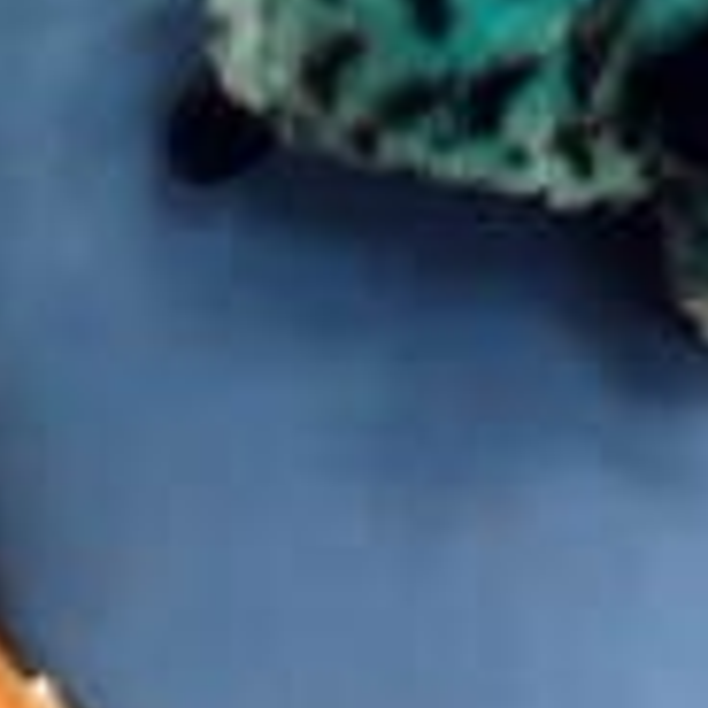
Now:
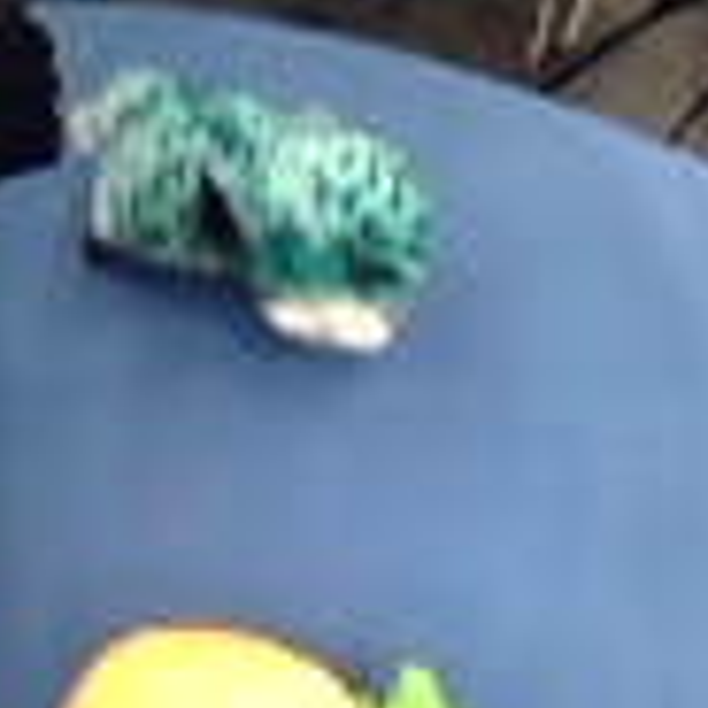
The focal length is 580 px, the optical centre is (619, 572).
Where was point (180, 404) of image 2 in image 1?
[554, 506]
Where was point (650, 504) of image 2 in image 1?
out of view
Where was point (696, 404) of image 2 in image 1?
out of view
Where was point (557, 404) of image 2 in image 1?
out of view
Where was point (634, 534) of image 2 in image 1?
out of view
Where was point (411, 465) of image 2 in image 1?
out of view
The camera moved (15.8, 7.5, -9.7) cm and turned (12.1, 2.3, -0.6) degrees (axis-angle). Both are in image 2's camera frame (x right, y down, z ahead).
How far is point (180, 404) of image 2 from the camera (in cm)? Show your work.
In image 1: (554, 506)
Lens distortion: too large to triangulate
Estimated depth ≈ 18.7 cm
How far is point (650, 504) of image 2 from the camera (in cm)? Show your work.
In image 1: out of view, so can't triangulate
Estimated depth ≈ 29.3 cm
